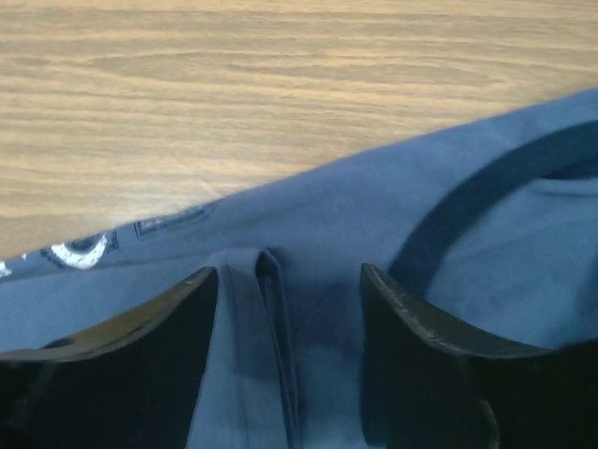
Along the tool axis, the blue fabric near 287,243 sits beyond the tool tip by 23 mm.
